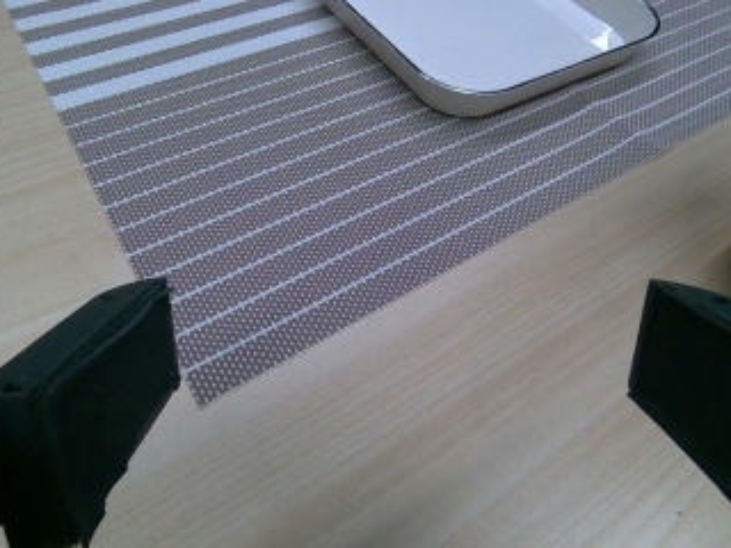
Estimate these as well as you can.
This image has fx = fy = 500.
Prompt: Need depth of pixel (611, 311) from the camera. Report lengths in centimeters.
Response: 18.1 centimeters, roughly.

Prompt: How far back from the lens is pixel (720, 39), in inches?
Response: Looks like 11.5 inches.

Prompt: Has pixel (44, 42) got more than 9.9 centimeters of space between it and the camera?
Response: Yes

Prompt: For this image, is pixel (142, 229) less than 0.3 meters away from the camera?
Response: Yes

